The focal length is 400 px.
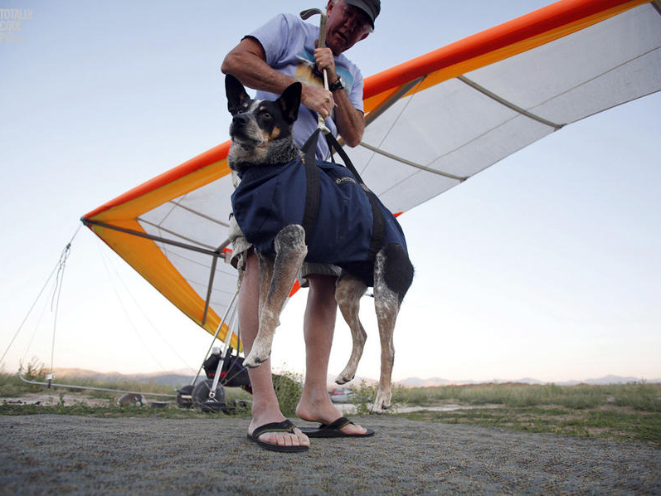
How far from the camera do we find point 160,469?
3.49 ft

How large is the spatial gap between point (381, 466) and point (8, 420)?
178 centimetres

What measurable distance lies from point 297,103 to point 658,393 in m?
5.97

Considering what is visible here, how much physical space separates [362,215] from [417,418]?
311 centimetres

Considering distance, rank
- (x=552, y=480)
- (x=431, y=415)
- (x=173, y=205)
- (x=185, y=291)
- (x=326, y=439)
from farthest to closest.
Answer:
(x=185, y=291) → (x=173, y=205) → (x=431, y=415) → (x=326, y=439) → (x=552, y=480)

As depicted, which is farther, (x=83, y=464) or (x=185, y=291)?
(x=185, y=291)

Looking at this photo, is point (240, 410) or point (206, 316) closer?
point (240, 410)

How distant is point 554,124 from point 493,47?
205cm

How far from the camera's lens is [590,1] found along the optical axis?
2.56 m

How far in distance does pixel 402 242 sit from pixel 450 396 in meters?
7.16

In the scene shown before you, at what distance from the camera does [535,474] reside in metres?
1.40

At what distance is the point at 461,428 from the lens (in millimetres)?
2837

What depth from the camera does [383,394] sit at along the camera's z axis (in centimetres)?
148

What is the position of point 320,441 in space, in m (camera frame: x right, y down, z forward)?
(-0.05, 0.90, 1.86)

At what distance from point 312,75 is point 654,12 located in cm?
312

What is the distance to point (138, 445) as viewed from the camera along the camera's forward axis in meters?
1.39

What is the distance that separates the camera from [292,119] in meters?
1.53

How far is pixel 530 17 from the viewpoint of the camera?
2.77 metres

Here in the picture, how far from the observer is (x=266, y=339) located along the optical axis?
1.29 metres

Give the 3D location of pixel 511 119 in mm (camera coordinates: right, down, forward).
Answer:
(2007, -1437, 4490)

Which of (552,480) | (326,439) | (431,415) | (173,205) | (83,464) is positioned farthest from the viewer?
(173,205)

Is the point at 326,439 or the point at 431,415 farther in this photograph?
the point at 431,415

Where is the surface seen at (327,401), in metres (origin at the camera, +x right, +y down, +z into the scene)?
(-0.02, 0.80, 2.11)
